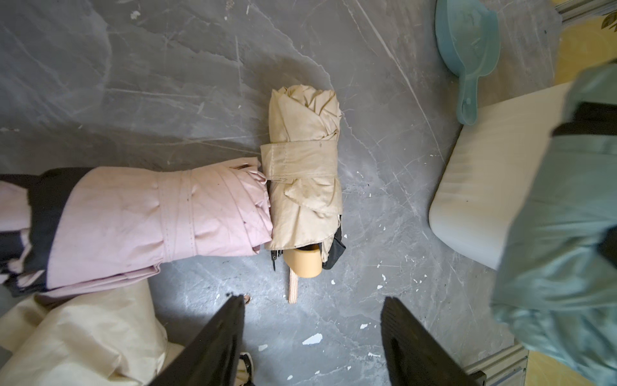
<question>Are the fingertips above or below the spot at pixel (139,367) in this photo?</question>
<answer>above</answer>
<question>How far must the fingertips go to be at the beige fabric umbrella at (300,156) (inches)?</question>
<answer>4.6 in</answer>
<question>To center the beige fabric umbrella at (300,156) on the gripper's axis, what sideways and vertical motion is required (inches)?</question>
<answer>0.3 in left; 1.1 in up</answer>
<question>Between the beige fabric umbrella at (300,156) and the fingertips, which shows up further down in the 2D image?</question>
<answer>the fingertips</answer>
